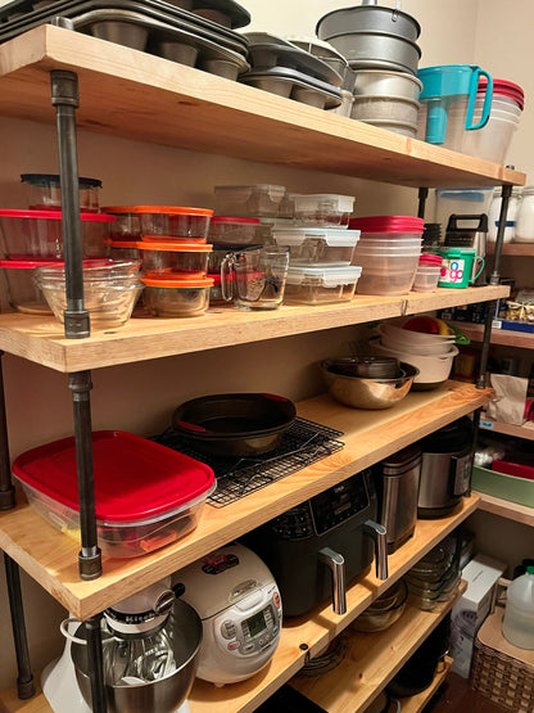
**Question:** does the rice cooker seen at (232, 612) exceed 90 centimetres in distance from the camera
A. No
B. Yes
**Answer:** B. Yes

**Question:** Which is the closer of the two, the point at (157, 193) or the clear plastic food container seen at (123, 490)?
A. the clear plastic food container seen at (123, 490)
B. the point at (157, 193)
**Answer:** A. the clear plastic food container seen at (123, 490)

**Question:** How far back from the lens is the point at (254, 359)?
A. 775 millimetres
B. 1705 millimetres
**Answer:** B. 1705 millimetres

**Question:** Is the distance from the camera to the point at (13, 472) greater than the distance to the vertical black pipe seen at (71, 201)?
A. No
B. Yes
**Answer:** B. Yes

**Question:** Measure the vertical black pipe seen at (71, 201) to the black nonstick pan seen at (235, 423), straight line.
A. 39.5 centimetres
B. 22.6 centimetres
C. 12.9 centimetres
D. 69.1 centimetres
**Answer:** D. 69.1 centimetres

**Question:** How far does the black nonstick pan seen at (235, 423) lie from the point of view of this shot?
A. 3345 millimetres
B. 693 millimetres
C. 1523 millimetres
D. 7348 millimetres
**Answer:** C. 1523 millimetres

